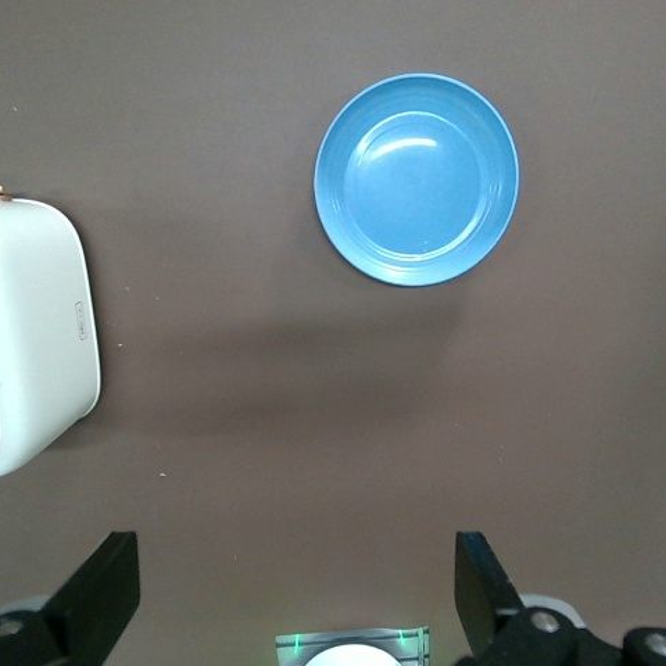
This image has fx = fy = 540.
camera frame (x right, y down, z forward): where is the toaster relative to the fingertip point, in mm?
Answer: (-245, -125, 244)
